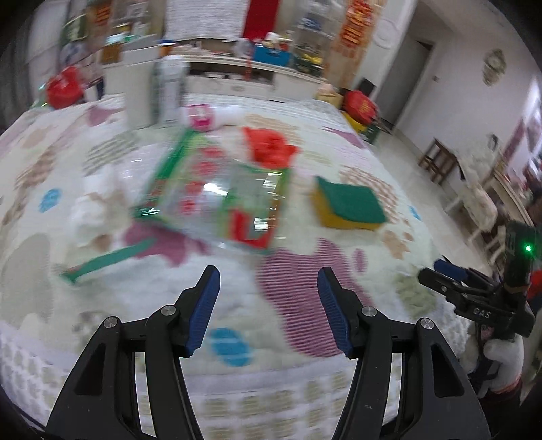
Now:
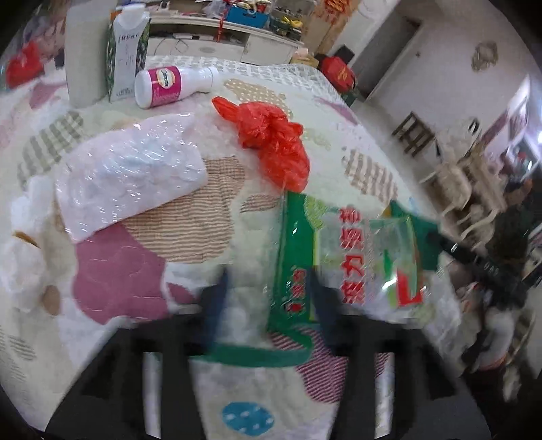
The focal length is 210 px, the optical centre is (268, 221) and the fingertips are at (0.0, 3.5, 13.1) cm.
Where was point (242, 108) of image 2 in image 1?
[252, 134]
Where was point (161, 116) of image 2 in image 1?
[196, 138]
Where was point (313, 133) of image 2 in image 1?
[316, 154]
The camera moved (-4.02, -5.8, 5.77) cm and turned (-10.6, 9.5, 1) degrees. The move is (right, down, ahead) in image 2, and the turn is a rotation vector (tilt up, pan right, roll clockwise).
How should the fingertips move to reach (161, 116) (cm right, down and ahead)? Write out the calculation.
Match in image 1: (196, 138)
Lens distortion: too large to triangulate
Depth ~ 13.3 cm
Right of the camera ~ -8.4 cm
Down from the camera ~ -8.2 cm
Offset = (right, down, depth) - fingertips = (-8.4, -8.2, 13.3) - (0.0, 3.5, 13.1) = (-8.4, -11.7, 0.2) cm
Between the fingers? no
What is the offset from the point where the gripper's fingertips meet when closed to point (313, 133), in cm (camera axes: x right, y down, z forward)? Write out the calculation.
Match in image 1: (316, 154)
Lens distortion: small
Without the rotation = (316, 154) rotated by (10.6, -9.5, -1) degrees = (281, 110)
Shift in x = 281 - 313 = -32 px
Pixels from centre = 281 - 268 = 13 px
Depth = (focal length * move right - pixels from centre * move ahead) / shift = (210 * (-4.02) - 13 * 5.77) / (-32) = (-844.2 - 75.01) / (-32) = -919.21 / (-32) = 28.7 cm
Right of the camera ~ 6.7 cm
Down from the camera ~ -13.2 cm
Offset = (right, down, depth) - fingertips = (6.7, -13.2, 28.7) - (0.0, 3.5, 13.1) = (6.7, -16.7, 15.6) cm
Between the fingers? no
